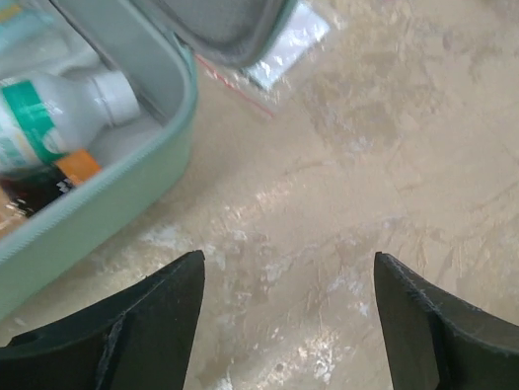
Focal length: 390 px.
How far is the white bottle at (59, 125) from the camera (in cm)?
20.2
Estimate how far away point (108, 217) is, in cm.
19.1
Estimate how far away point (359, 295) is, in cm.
27.4
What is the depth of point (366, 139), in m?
0.32
